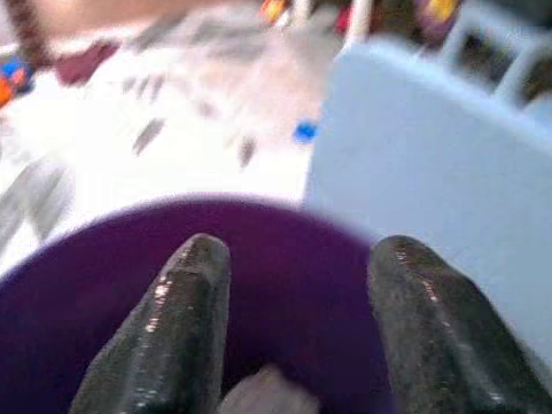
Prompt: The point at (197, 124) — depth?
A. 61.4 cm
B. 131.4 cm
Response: B

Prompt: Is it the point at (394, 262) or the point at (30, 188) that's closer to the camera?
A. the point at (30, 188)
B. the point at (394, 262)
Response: B

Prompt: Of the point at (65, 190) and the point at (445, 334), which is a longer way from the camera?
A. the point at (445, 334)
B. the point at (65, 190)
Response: B

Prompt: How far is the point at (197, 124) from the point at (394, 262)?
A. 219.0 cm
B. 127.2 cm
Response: B

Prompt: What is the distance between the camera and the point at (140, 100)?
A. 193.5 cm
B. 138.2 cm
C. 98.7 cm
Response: B

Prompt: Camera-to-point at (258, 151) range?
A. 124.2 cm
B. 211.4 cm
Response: A

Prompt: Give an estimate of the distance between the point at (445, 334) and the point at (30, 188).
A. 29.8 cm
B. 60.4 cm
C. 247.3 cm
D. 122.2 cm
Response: D

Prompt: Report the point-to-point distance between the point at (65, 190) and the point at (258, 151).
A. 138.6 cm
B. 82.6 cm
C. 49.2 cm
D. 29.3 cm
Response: C

